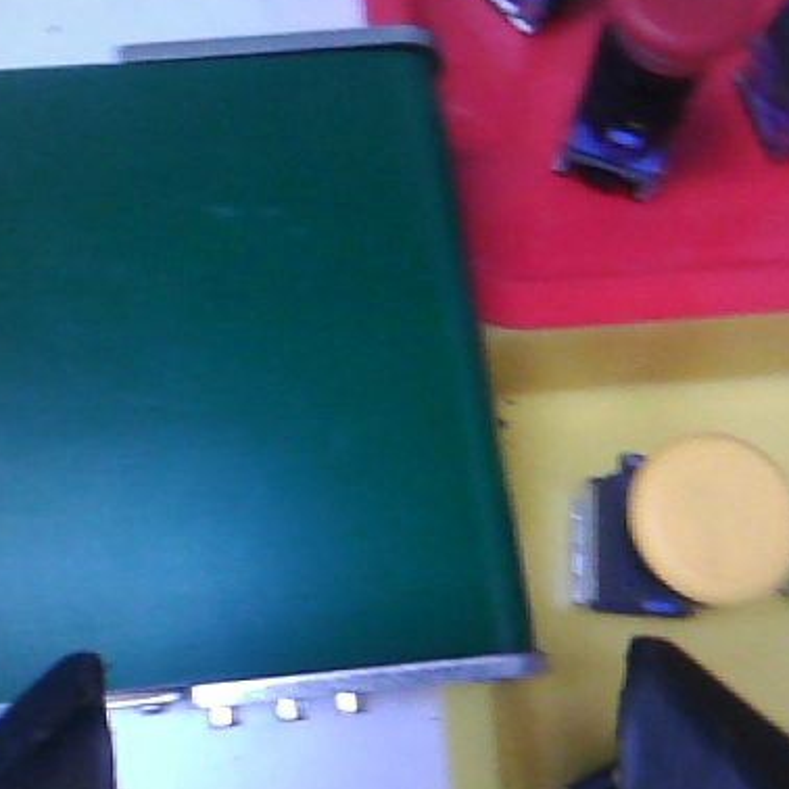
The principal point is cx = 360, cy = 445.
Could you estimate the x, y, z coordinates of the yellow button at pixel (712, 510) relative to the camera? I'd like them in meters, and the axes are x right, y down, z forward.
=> (0.078, 0.014, 0.228)
